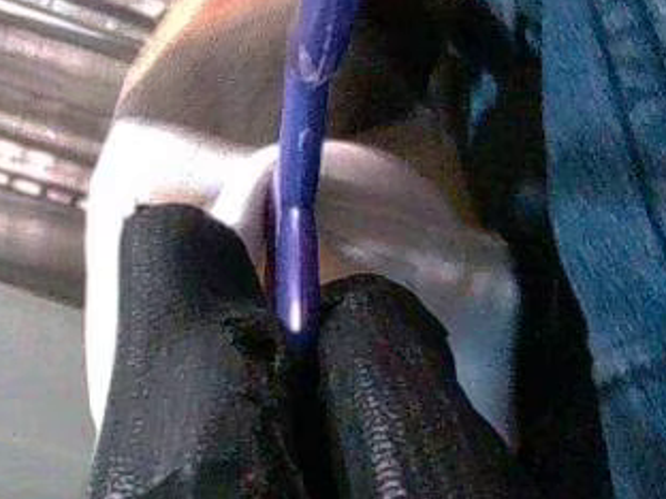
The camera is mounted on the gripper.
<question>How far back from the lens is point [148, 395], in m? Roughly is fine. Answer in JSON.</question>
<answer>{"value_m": 0.07}</answer>
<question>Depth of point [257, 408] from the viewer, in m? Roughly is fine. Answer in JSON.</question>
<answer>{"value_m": 0.06}</answer>
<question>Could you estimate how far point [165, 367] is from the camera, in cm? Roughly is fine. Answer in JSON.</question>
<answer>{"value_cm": 7}</answer>
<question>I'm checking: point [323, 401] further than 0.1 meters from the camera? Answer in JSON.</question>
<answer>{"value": false}</answer>
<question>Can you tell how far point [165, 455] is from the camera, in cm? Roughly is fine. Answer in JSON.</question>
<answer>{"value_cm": 6}</answer>
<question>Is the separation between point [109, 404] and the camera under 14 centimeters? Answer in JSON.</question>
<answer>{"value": true}</answer>
